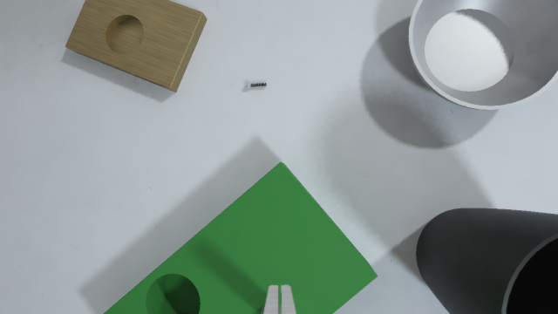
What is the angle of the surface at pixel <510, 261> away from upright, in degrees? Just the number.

0

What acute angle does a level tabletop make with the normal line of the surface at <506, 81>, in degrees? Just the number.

50

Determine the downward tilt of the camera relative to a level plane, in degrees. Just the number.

83

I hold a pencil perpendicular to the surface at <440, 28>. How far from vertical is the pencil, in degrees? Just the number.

0

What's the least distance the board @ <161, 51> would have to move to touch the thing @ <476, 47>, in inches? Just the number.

7

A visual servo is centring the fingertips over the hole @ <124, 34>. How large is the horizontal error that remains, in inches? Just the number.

9

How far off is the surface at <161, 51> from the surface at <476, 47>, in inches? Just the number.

10

